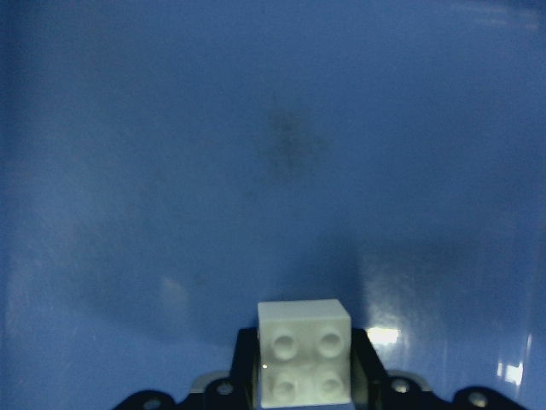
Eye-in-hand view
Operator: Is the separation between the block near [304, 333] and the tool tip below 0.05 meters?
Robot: Yes.
